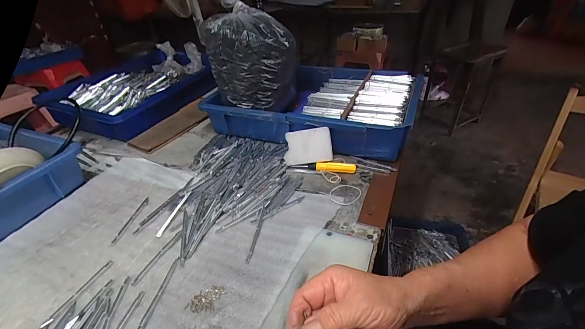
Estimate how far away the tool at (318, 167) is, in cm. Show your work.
Edge pixels: (287, 165), (356, 171)
True size parallel to the image plane ≈ 12.4 cm
Size in the image = √((356 − 287)² + (171 − 165)²) = 69 px
Focal length ≈ 290 px
Depth = focal length × true size ÷ size in the image = 290 × 12.4 ÷ 69 = 52.1 cm
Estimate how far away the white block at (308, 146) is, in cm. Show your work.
Edge pixels: (283, 157), (332, 151)
True size parallel to the image plane ≈ 9.0 cm
Size in the image = √((332 − 283)² + (157 − 151)²) = 49 px
Depth = focal length × true size ÷ size in the image = 290 × 9.0 ÷ 49 = 53.3 cm
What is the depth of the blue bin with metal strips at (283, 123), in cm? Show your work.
Edge pixels: (201, 102), (413, 125)
True size parallel to the image plane ≈ 46.6 cm
Size in the image = √((413 − 201)² + (125 − 102)²) = 213 px
Depth = focal length × true size ÷ size in the image = 290 × 46.6 ÷ 213 = 63.4 cm
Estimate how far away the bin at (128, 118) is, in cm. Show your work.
Edge pixels: (55, 121), (209, 64)
True size parallel to the image plane ≈ 41.7 cm
Size in the image = √((209 − 55)² + (121 − 64)²) = 164 px
Depth = focal length × true size ÷ size in the image = 290 × 41.7 ÷ 164 = 73.7 cm
